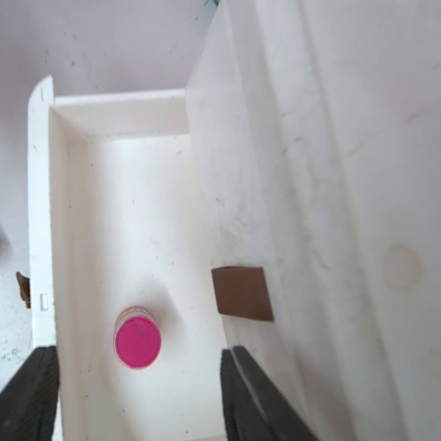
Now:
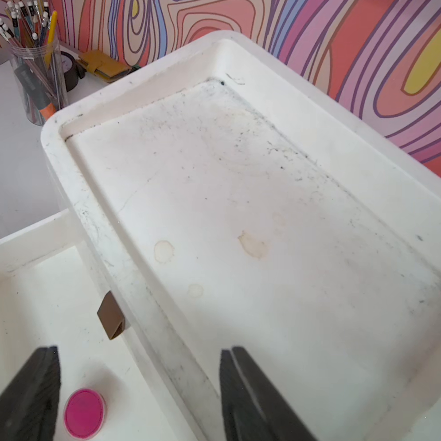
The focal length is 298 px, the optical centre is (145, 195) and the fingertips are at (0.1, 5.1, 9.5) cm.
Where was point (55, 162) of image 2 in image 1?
[265, 10]
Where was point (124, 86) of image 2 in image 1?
out of view
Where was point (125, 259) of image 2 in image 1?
[351, 268]
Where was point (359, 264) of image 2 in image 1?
out of view
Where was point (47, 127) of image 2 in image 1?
out of view
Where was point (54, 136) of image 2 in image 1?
out of view
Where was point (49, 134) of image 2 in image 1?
out of view
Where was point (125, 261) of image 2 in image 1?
[351, 271]
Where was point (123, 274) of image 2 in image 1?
[342, 292]
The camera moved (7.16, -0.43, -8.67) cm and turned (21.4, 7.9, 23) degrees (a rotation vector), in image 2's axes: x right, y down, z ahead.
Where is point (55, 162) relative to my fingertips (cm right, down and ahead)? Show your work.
Same point in image 1: (265, 10)
Lens distortion: small
With the camera's turn undone = (265, 10) rotated by (-21.4, -7.9, -23) degrees = (159, 123)
Shift in x = 159 − 55 = 104 px
Pixels from centre = 159 − 145 = 14 px
Depth = (focal length × move right − pixels from centre × move ahead) ÷ shift = (298 × 7.16 − 14 × (-8.67)) ÷ 104 = (2133.68 − (-121.38)) ÷ 104 = 2255.06 ÷ 104 = 21.7 cm
Right of the camera ≈ -6.5 cm
Down from the camera ≈ -2.2 cm
From the fingertips = (right, down, depth) − fingertips = (-6.5, -2.2, 21.7) − (0.1, 5.1, 9.5) = (-6.6, -7.3, 12.2) cm
Between the fingers? no
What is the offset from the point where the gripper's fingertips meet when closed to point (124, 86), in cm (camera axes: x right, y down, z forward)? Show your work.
Same point in image 1: out of view, so can't triangulate
Depth by eye ≈ 25.0 cm
Right of the camera ≈ -1.8 cm
Down from the camera ≈ -8.5 cm
From the fingertips = (right, down, depth) − fingertips = (-1.8, -8.5, 25.0) − (0.1, 5.1, 9.5) = (-1.9, -13.6, 15.5) cm
Between the fingers? no
